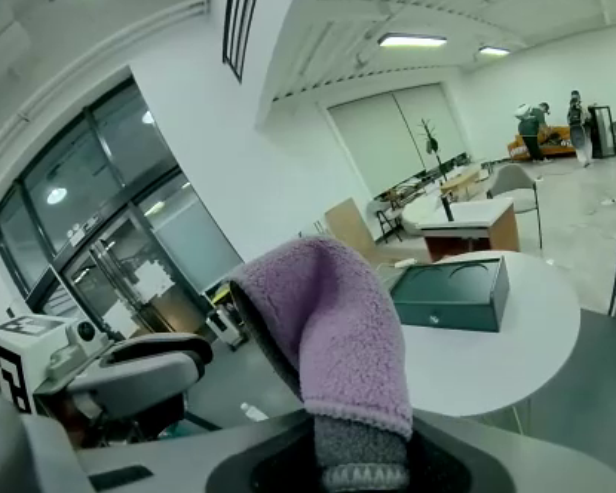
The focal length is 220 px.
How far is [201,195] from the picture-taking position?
3.219m

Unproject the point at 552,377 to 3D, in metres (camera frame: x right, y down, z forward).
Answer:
(0.323, 0.163, 0.151)

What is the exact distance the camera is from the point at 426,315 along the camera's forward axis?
0.390m

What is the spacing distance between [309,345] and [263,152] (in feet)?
12.240

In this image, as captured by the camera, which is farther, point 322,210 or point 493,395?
point 322,210

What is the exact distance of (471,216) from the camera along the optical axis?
1.180m

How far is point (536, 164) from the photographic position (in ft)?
10.888

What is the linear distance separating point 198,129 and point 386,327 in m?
3.887

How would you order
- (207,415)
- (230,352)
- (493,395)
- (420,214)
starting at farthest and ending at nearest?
(420,214) > (230,352) > (207,415) > (493,395)

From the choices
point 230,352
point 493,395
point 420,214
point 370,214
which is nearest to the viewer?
point 493,395

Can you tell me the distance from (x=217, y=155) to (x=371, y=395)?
3.737 meters

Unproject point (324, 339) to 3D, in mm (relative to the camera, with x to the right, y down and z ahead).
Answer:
(5, 36, 82)

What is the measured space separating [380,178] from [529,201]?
2.835 m

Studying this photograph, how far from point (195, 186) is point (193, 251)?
947 millimetres

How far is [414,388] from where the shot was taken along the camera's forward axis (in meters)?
0.295

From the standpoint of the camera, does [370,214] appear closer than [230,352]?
No

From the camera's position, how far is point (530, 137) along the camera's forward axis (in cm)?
319.0

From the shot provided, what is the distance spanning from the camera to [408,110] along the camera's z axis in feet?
14.316

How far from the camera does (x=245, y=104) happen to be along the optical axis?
3331 mm

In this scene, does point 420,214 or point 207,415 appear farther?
point 420,214

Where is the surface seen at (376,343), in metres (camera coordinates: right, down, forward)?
(0.024, 0.035, 0.074)

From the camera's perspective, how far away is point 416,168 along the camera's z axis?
443.6cm

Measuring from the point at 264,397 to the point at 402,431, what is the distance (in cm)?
185.8
